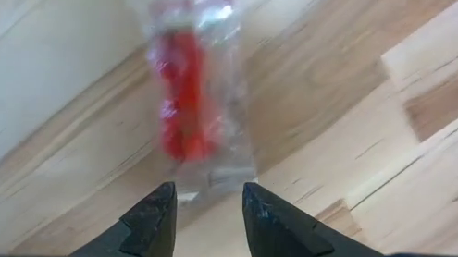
Input: Distance of the single red-wrapped candy at [191, 97] from the gripper fingertips?
Output: 0.037 metres
